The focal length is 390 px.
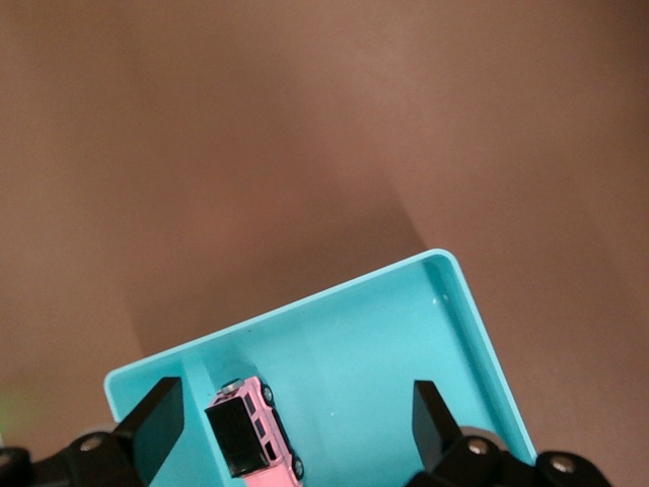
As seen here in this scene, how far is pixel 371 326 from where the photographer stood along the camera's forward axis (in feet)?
1.283

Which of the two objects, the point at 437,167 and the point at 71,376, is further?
the point at 71,376

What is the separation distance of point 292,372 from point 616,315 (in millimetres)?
308

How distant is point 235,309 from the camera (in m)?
0.423

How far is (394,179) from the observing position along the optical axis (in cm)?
38.9

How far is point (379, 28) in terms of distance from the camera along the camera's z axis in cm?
39.4

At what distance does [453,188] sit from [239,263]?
233mm

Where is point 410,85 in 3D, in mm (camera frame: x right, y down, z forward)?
(82, -158, 387)

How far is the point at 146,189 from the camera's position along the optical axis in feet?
1.471

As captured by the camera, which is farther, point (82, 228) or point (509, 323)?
point (82, 228)

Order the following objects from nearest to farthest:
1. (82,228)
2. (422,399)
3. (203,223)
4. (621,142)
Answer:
1. (422,399)
2. (621,142)
3. (203,223)
4. (82,228)

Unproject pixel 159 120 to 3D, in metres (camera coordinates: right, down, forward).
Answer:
(-0.191, -0.143, 0.446)

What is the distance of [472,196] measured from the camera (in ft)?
1.226

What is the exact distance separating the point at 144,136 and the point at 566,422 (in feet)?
1.721

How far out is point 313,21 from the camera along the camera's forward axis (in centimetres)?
40.9

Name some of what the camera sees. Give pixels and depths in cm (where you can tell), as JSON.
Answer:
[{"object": "turquoise bin", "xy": [406, 274]}, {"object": "pink jeep toy", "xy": [255, 434], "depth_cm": 35.9}]

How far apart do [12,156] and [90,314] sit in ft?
0.743

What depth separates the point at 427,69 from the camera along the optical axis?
38.4 centimetres
